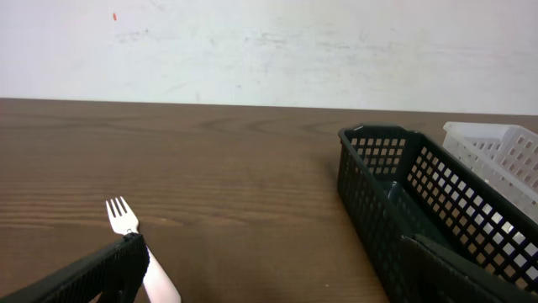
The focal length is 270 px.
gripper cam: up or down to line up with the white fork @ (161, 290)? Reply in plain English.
I'd say down.
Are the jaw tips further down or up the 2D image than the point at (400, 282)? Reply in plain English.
In the 2D image, the jaw tips appear further up.
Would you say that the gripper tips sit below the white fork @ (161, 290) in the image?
No.
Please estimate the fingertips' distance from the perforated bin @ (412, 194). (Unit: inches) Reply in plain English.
Around 13.7 in to the perforated bin @ (412, 194).
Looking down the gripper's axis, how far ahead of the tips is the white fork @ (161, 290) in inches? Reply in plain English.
3.6 in along the approach axis.
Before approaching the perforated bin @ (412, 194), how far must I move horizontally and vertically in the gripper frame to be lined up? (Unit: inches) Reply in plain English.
Shift 7.8 in right and 5.8 in down.
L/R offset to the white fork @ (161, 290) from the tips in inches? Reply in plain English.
Just about 3.8 in left.
